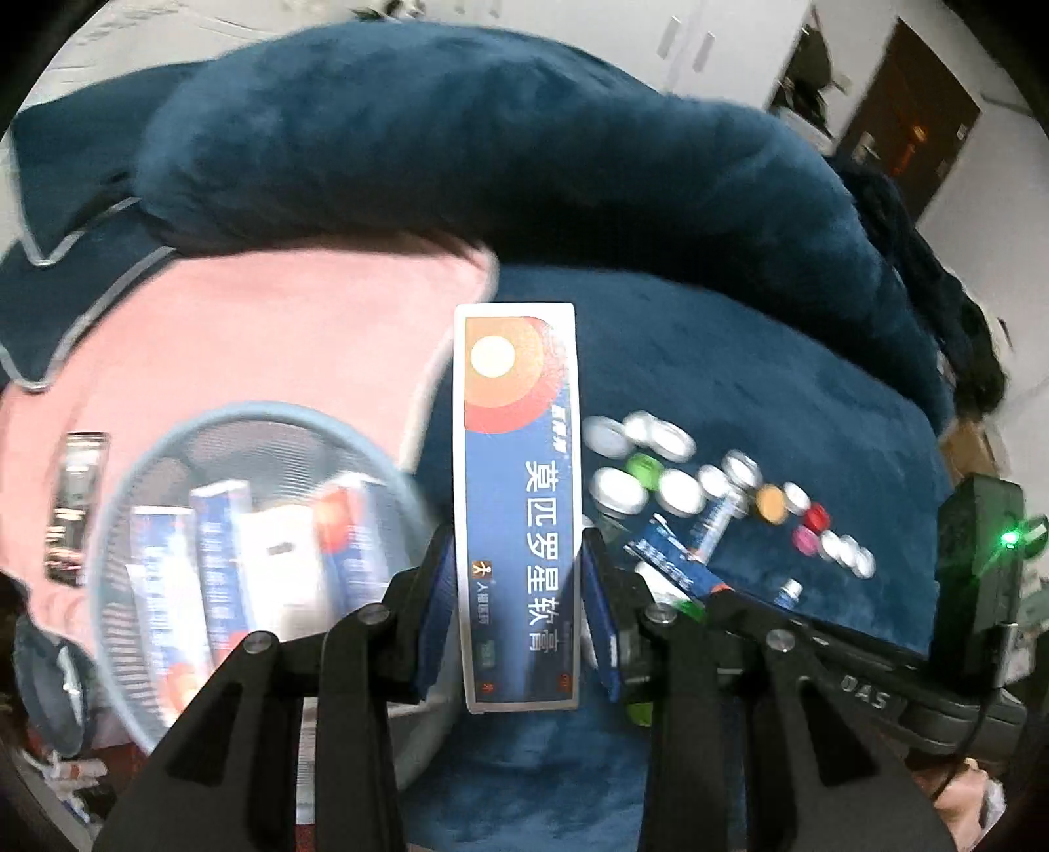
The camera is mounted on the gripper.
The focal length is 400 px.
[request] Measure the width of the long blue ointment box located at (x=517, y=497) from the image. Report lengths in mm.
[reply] Roughly 35 millimetres
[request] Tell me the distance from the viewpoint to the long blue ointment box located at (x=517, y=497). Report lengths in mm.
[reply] Roughly 112 millimetres
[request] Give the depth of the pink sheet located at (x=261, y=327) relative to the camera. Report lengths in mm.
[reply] Roughly 347 millimetres
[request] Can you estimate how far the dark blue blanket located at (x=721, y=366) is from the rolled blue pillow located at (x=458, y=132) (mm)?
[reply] Roughly 419 millimetres
